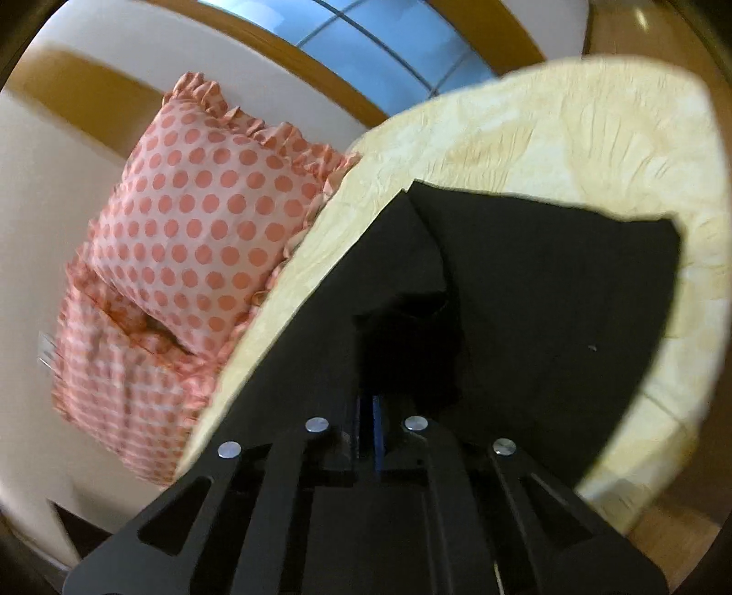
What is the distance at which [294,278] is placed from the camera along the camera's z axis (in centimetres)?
31.9

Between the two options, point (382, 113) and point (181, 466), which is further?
point (382, 113)

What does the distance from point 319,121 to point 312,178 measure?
9.04 inches

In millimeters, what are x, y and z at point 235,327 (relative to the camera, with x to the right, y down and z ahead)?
(-207, 46, 415)

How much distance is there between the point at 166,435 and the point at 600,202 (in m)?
0.698

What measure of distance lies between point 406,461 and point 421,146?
0.827ft

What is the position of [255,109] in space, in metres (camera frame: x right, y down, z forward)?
(-0.228, -0.388, 0.454)

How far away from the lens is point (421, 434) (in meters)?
0.071

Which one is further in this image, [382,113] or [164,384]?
[382,113]

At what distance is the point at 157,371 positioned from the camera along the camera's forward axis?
0.427 meters

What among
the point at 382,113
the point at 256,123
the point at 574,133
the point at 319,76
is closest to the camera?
the point at 574,133

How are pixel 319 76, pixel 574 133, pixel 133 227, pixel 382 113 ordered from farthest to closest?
pixel 382 113 → pixel 319 76 → pixel 133 227 → pixel 574 133

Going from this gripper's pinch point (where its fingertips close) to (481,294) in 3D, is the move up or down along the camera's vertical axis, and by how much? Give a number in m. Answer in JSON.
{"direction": "up", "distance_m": 0.038}

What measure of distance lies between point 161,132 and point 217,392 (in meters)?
0.439

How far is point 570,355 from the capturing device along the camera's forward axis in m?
0.073

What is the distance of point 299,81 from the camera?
1.551 ft

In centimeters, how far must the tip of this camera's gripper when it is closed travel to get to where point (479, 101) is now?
24.1

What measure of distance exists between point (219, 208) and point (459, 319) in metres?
0.366

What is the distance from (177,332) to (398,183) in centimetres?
43.0

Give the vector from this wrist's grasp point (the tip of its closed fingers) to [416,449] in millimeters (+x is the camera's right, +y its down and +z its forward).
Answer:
(12, 4, -61)

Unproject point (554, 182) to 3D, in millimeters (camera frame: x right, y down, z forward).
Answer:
(90, -55, 105)

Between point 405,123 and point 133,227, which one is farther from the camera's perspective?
point 133,227

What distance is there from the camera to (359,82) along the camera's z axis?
797 millimetres

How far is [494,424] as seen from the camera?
3.33 inches

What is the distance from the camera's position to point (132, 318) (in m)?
0.438

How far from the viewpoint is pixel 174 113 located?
31.3 centimetres

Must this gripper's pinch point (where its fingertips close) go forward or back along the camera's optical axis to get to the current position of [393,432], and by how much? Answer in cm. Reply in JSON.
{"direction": "back", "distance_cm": 5.5}
